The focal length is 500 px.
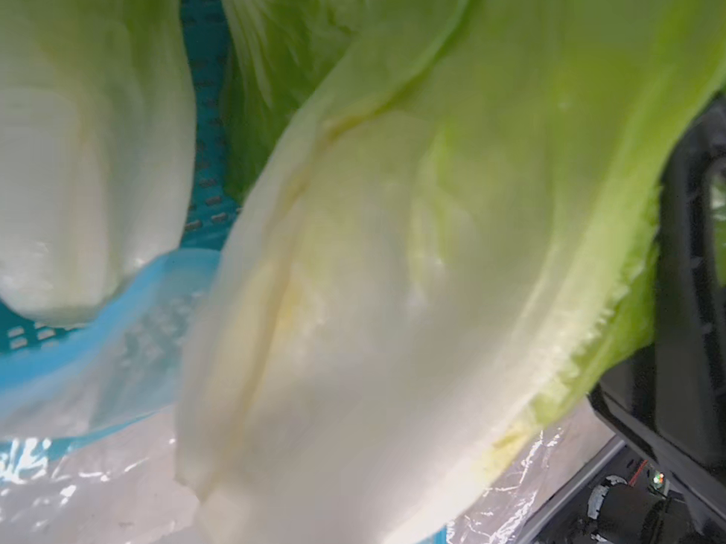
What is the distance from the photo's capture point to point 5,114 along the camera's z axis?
161mm

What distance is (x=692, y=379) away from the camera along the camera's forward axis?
10.8cm

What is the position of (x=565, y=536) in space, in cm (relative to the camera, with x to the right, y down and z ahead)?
(21.1, 25.9, 48.2)

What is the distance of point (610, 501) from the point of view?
1.609ft

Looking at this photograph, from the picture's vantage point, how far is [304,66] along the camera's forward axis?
0.698 feet

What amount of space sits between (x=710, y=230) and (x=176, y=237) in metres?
0.18

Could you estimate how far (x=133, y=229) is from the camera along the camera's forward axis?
0.629ft

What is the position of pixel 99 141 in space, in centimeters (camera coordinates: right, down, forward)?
(-8.7, -3.9, 17.6)

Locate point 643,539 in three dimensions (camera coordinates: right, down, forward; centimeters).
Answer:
(27.8, 24.7, 45.4)

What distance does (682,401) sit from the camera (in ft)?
0.36

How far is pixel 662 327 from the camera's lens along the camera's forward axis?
11.2 cm

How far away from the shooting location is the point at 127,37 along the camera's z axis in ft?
0.60

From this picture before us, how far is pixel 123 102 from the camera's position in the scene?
182 millimetres
